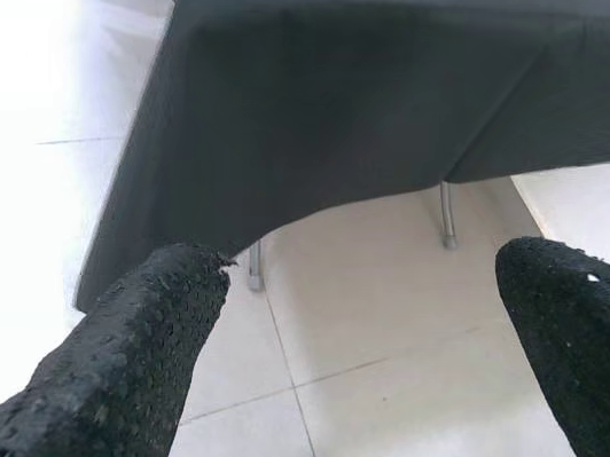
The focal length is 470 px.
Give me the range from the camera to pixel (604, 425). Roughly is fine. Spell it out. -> Seven centimetres.
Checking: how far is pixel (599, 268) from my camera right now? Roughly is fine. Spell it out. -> Eight centimetres.
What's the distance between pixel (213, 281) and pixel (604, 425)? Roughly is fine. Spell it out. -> Seven centimetres.
